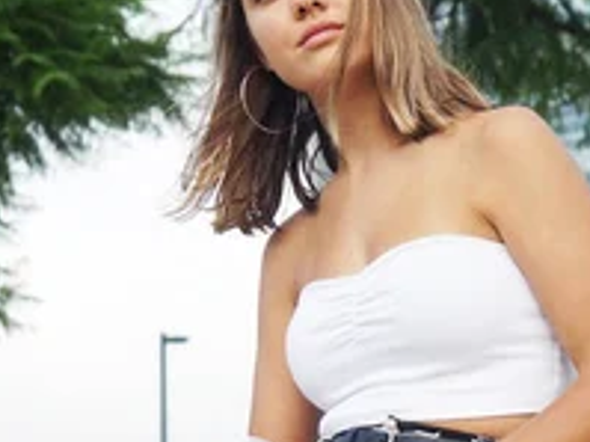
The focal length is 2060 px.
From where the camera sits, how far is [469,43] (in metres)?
10.5

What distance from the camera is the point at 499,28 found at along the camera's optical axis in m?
10.6

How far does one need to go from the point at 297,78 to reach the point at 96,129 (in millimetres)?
9106

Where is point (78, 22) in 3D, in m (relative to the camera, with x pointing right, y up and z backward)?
(-1.19, 1.09, -11.48)

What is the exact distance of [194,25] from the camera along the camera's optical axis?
10.5 metres

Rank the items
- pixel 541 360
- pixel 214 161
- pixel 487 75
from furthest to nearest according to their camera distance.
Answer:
pixel 487 75
pixel 214 161
pixel 541 360

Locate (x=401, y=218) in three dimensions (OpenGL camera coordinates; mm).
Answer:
(168, 5, -3241)

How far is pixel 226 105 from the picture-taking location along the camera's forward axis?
3.64m

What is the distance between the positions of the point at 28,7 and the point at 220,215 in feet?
25.8

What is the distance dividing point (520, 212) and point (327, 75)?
0.45m

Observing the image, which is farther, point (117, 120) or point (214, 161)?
point (117, 120)

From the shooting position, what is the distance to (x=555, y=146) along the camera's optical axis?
321cm

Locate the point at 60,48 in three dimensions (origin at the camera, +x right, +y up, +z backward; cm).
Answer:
(-127, 93, -1132)

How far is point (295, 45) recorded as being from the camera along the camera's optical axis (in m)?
3.38

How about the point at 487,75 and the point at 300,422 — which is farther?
the point at 487,75

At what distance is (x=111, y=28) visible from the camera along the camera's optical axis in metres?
11.8

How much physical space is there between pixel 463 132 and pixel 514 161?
15 cm

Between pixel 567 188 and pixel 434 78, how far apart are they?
1.26 ft

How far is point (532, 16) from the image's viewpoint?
416 inches

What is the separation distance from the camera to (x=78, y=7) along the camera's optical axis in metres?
11.5

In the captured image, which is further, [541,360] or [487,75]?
[487,75]

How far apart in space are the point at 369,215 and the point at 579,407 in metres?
0.54

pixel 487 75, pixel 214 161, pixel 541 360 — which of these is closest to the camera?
pixel 541 360
